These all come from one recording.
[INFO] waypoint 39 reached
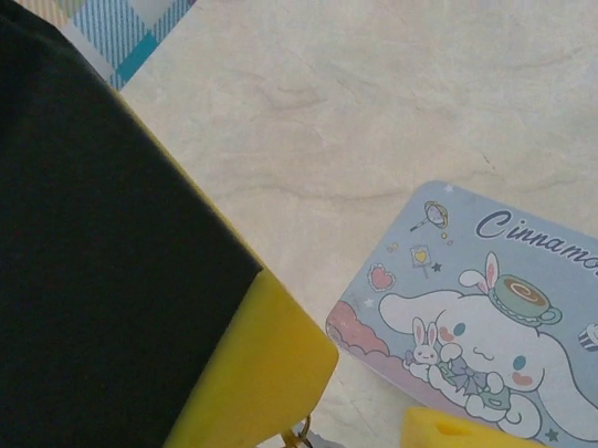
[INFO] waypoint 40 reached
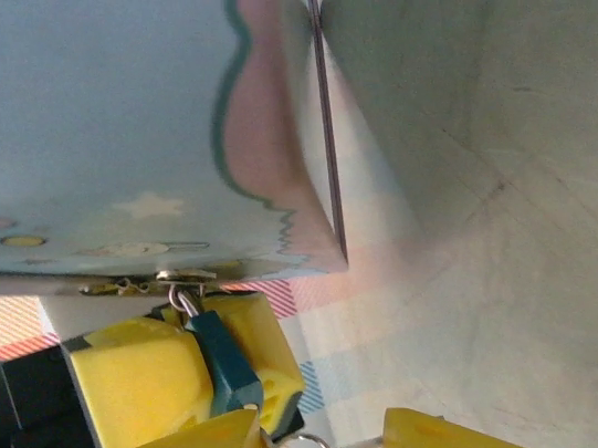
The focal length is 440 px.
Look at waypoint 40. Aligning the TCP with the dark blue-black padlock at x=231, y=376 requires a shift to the left.
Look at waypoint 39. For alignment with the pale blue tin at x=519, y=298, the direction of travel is right.
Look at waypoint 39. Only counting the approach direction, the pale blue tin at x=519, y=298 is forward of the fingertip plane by 14 cm.
